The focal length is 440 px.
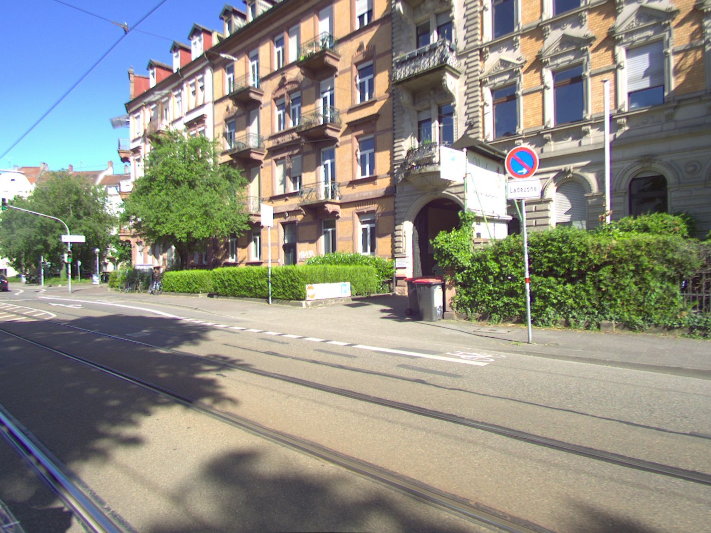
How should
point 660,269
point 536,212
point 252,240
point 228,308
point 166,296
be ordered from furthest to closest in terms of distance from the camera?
1. point 252,240
2. point 166,296
3. point 228,308
4. point 536,212
5. point 660,269

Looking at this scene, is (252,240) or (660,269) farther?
(252,240)

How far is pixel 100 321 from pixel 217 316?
3.76m

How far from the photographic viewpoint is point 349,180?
72.1 ft

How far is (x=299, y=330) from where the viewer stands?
11581mm

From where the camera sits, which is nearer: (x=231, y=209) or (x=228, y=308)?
(x=228, y=308)

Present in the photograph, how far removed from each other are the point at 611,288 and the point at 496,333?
8.05 feet

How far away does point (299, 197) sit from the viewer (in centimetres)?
2425

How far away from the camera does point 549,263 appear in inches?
397

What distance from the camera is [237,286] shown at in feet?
61.0

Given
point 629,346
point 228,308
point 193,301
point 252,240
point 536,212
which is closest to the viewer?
point 629,346

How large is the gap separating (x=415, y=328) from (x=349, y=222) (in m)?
11.3

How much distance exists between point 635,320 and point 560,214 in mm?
7565

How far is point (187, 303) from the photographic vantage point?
2140cm

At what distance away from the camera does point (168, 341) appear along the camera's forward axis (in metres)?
9.66

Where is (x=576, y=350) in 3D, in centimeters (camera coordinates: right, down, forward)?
(386, 143, 807)

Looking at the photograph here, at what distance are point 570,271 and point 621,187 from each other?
21.1 ft

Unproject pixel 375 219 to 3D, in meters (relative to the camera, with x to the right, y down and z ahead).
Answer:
(0.89, -2.16, 20.88)

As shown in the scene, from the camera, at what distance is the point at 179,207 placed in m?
22.6

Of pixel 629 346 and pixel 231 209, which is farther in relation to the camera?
pixel 231 209

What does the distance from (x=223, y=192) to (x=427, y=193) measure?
39.6 feet

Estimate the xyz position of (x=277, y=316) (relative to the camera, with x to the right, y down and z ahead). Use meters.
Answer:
(-2.66, 1.66, 14.91)

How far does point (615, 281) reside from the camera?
370 inches
